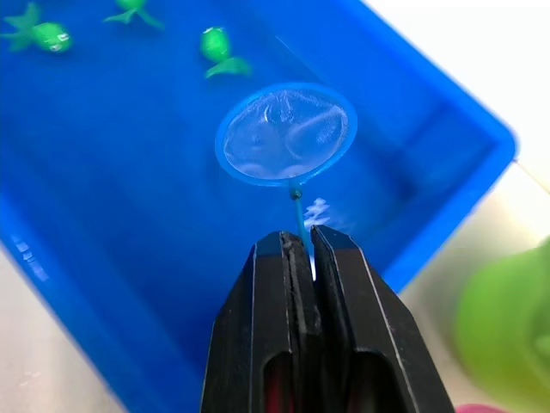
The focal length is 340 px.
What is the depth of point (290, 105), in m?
0.182
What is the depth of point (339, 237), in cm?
7.9
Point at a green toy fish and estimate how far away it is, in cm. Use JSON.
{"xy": [215, 42], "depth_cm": 22.6}
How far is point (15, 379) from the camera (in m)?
0.165
